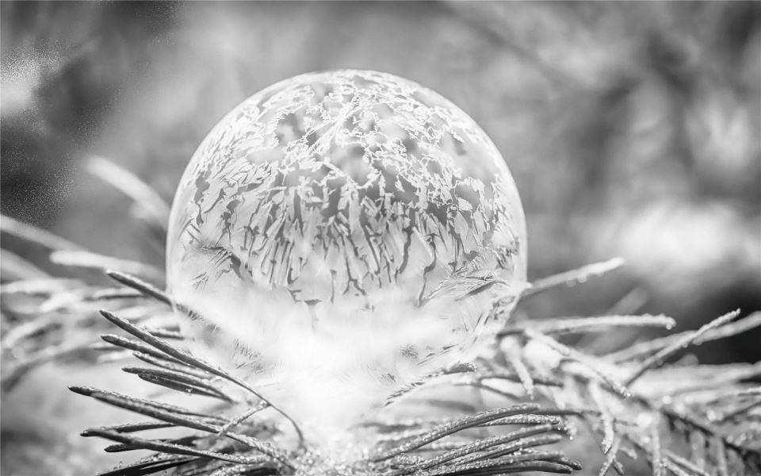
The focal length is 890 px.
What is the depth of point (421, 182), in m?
0.14
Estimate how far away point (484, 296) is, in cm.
14.6
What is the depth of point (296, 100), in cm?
14.8
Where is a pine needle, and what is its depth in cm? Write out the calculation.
Location: (455, 429)
Edges: (371, 459), (537, 405)
Span in pixels = sqrt((537 - 371)**2 + (459 - 405)**2) = 175 px
Physical span ~ 2.7 cm
Distance = focal length * physical span / span in pixels = 890 * 2.7 / 175 = 13.7 cm
